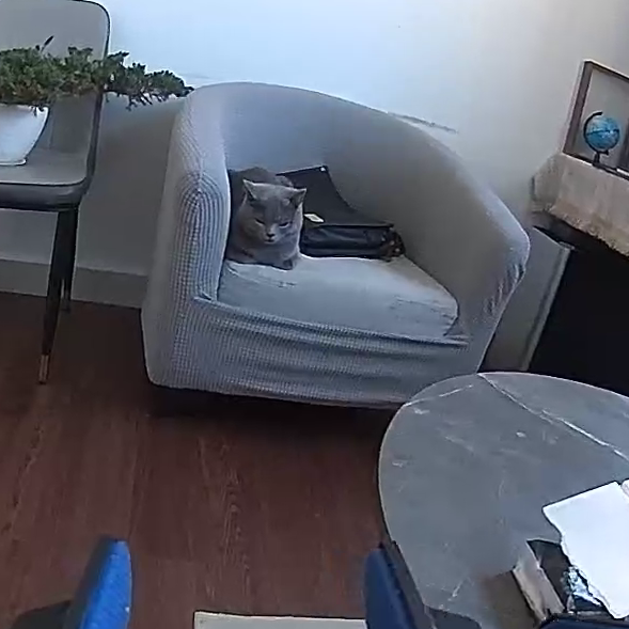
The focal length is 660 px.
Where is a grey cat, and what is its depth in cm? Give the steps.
Location: (265, 223)
Opposite edges: (233, 214), (301, 221)
Apparent size = sqrt((301 - 233)^2 + (221 - 214)^2) = 68 px
Actual size: about 11.9 cm
Depth = focal length * actual size / apparent size = 660 * 11.9 / 68 = 115.5 cm
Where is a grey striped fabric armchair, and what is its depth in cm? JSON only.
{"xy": [318, 330], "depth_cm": 121.2}
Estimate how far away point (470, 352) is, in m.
1.293
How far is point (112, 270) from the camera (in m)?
1.764
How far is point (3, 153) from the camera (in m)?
1.277
